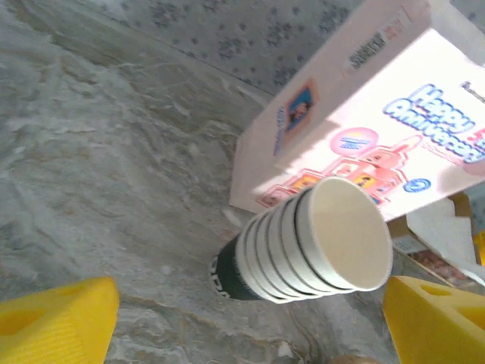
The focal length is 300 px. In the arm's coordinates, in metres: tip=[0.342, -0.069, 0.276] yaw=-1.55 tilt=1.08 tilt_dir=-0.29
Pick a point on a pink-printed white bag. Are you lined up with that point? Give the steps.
Pink-printed white bag: pixel (364, 129)
Where the gripper would land if lowered vertically: (116, 340)
Error right in the image ≈ 0.149 m
Error up in the image ≈ 0.169 m
Image right, in the arm's axes = (cos(yaw), sin(yaw)) = (cos(-1.55), sin(-1.55)) = (0.021, -1.000)
Image up, in the arm's axes = (-sin(yaw), cos(yaw)) = (1.000, 0.021)
Move = error right · image right + error up · image up = 0.149 · (0.021, -1.000) + 0.169 · (1.000, 0.021) = (0.172, -0.145) m
Target = tip + move = (0.342, -0.069) + (0.172, -0.145) = (0.514, -0.214) m
Distance to move = √(0.172² + (-0.145)²) = 0.225 m
Lined up (within 0.02 m)? 0.225 ≥ 0.02, so no
